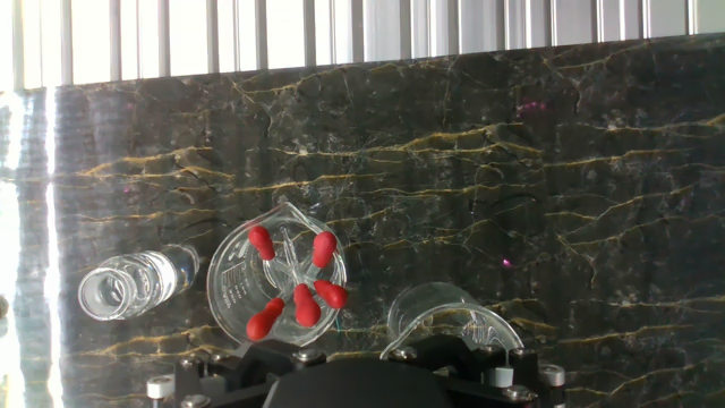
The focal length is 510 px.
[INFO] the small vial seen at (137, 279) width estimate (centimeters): 4
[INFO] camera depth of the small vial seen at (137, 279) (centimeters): 36
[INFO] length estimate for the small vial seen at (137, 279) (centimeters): 9
